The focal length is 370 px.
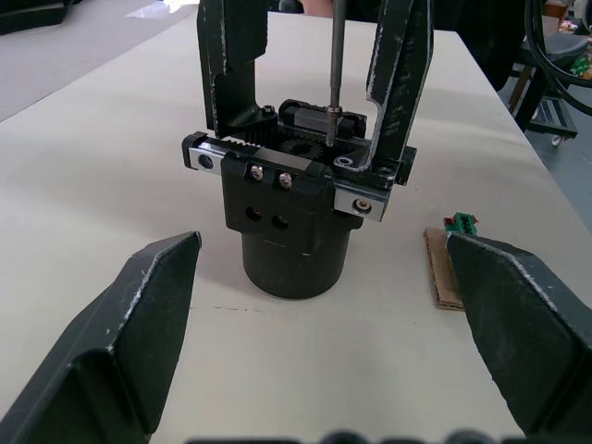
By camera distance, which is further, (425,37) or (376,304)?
(376,304)

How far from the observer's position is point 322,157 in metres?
0.134

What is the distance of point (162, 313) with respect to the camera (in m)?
0.074

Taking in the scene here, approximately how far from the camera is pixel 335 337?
144 millimetres

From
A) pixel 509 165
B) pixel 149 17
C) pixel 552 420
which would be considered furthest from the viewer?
pixel 149 17

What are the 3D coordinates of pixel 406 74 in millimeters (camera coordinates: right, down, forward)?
(30, -40, 98)

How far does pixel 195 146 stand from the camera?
0.433 ft

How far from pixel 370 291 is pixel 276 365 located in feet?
0.177

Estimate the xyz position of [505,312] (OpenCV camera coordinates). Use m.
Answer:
(0.043, 0.019, 0.074)

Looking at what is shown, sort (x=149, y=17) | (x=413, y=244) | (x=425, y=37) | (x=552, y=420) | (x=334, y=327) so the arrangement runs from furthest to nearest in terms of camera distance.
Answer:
(x=149, y=17), (x=413, y=244), (x=334, y=327), (x=425, y=37), (x=552, y=420)

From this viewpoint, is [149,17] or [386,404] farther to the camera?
[149,17]

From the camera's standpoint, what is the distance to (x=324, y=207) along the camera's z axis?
115 mm

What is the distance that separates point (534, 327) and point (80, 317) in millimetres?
82

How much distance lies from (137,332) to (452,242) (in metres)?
0.080

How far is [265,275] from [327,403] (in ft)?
0.179

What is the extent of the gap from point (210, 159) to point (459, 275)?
0.092 m

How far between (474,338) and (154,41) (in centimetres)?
46.2

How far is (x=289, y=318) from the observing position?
150 mm

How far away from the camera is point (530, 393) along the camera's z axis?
0.217 ft

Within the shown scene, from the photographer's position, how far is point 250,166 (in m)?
0.115

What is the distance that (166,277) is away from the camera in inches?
3.02

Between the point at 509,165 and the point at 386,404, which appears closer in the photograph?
the point at 386,404

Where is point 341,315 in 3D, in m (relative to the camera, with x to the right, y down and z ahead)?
(0.019, 0.040, 0.152)
